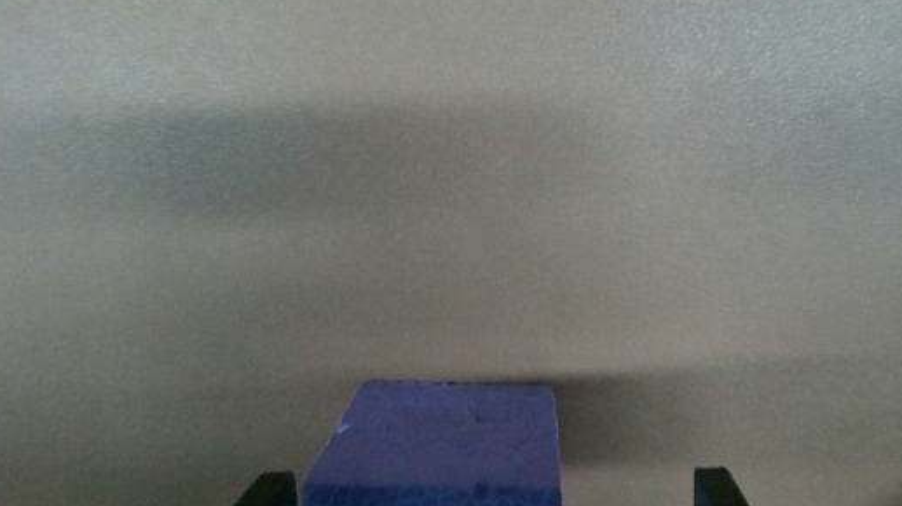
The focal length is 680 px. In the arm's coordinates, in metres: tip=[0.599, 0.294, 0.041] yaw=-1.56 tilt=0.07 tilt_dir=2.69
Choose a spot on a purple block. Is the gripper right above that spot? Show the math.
Purple block: pixel (430, 501)
Going straight down, the gripper lands at: (497, 478)
Offset right in the picture ~ -0.014 m
Offset up in the picture ~ 0.002 m
Picture right, in the arm's axes = (cos(yaw), sin(yaw)) = (cos(-1.56), sin(-1.56)) = (0.011, -1.000)
Picture up, in the arm's axes = (-sin(yaw), cos(yaw)) = (1.000, 0.011)
Move = offset right * picture right + offset up * picture up = -0.014 * (0.011, -1.000) + 0.002 * (1.000, 0.011) = (0.002, 0.014) m
Goal = tip + move = (0.599, 0.294) + (0.002, 0.014) = (0.601, 0.308) m
Distance to move = sqrt(0.002**2 + 0.014**2) = 0.014 m
Lined up (within 0.02 m)? 0.014 < 0.02, so yes
